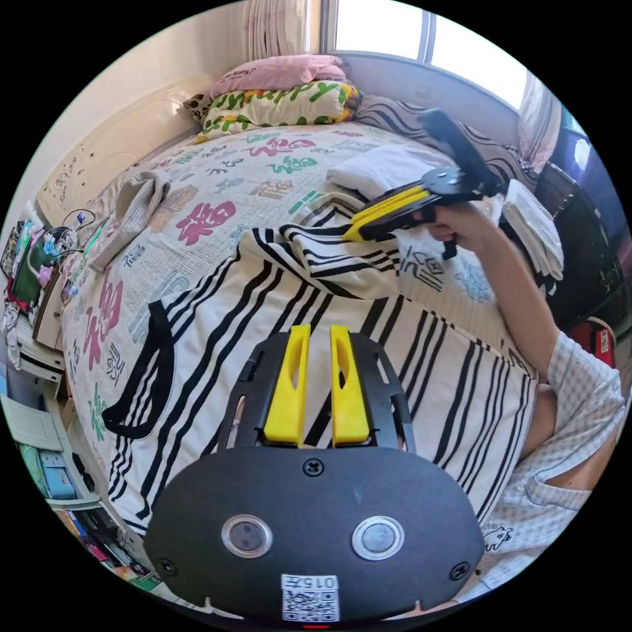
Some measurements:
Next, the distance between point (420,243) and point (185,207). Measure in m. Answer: ~0.498 metres
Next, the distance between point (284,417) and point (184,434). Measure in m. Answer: ~0.198 metres
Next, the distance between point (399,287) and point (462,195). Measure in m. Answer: ~0.136 metres
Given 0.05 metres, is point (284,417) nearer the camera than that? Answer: no
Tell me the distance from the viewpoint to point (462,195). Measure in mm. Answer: ~127 millimetres
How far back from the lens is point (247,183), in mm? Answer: ~325 millimetres
